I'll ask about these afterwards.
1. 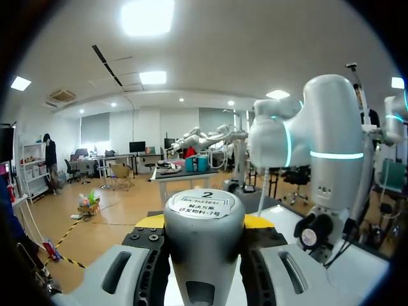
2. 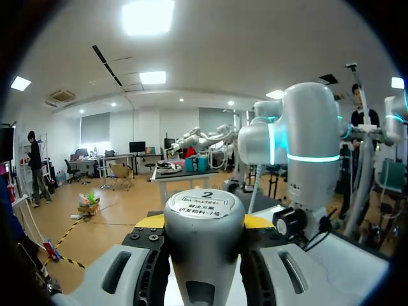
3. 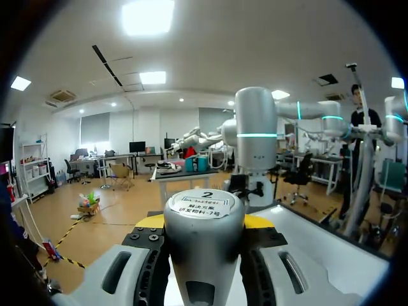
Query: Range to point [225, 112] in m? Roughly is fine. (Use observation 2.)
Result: 5.1 m
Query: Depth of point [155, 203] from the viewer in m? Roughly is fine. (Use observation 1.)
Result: 2.3 m
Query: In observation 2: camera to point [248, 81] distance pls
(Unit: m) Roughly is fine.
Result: 3.0 m
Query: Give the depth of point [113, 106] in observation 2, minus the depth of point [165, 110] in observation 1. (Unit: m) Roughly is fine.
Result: -1.1 m
